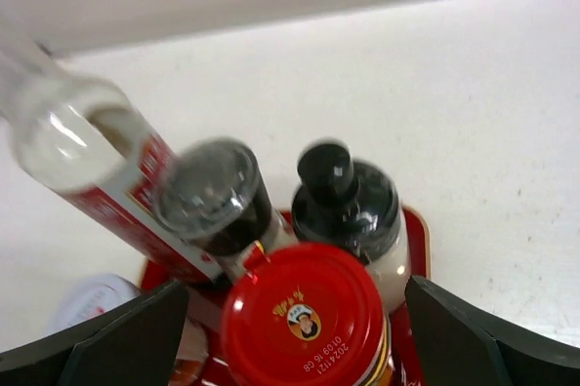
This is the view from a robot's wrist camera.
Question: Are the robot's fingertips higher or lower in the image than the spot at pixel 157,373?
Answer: higher

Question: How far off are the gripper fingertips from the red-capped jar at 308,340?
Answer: approx 2.1cm

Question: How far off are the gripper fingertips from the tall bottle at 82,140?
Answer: approx 12.8cm

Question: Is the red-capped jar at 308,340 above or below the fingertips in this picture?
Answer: below

